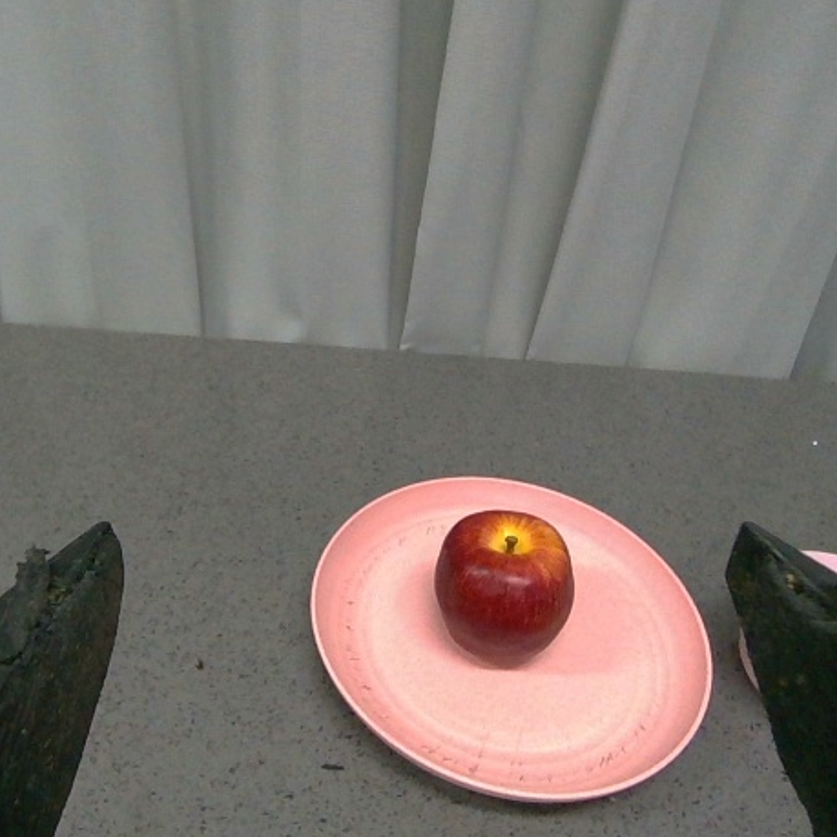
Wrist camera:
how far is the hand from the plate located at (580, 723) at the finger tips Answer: 34.3 cm in a straight line.
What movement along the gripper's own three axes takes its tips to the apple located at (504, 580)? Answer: Should be 7.1 cm to the right, 20.0 cm down and 20.8 cm forward.
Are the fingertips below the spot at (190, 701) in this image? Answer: No.
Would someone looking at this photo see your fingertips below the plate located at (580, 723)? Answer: No.
